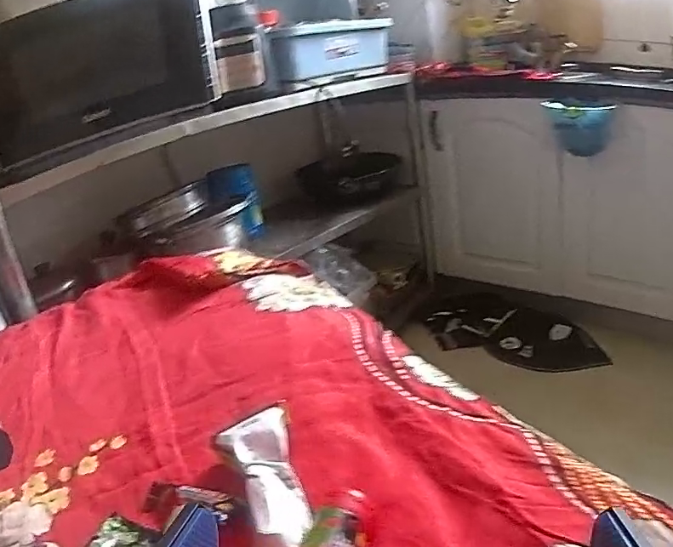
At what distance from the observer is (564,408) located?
1.136 m

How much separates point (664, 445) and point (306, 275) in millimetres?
880

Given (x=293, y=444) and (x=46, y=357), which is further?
(x=46, y=357)

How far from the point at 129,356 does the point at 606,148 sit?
1185mm

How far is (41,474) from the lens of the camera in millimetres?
366

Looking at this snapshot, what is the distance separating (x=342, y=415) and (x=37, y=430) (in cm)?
29.9

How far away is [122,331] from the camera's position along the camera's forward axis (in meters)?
0.585

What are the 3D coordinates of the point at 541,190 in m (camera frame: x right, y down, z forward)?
(0.554, -0.244, 1.359)

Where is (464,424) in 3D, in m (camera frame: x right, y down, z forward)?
(0.090, 0.106, 0.349)

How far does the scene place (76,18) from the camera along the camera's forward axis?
0.728 m

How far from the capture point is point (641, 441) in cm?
97.3

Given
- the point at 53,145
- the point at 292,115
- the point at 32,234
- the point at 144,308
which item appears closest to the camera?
the point at 144,308

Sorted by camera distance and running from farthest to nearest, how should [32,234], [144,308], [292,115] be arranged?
1. [292,115]
2. [32,234]
3. [144,308]

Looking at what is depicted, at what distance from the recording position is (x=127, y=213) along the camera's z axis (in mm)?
1118

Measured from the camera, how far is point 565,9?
1.527m

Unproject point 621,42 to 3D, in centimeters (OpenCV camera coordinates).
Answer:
(93.0, -85.4, 149.1)

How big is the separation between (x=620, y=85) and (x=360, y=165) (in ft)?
2.510

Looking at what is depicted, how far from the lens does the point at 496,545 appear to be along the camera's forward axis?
0.250 meters

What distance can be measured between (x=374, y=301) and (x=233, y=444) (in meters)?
1.114

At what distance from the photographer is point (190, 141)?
4.599 feet

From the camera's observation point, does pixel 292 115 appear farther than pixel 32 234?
Yes

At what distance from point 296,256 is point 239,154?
0.475m

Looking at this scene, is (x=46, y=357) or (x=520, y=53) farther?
(x=520, y=53)
